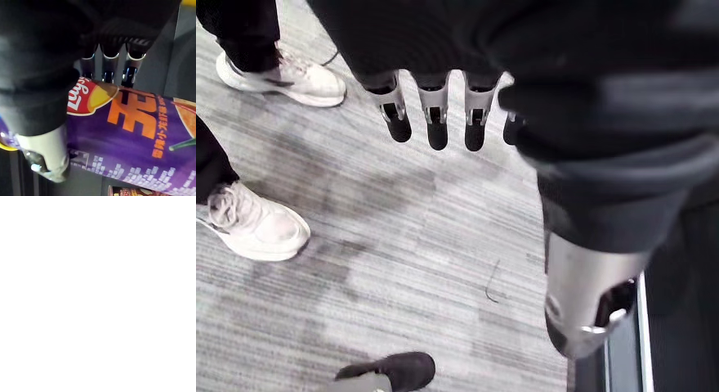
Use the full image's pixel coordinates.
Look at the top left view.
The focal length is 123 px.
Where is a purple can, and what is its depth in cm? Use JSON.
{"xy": [143, 134], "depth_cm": 9.2}
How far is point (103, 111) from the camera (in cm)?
9.9
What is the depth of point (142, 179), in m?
0.095
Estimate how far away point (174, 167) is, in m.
0.089
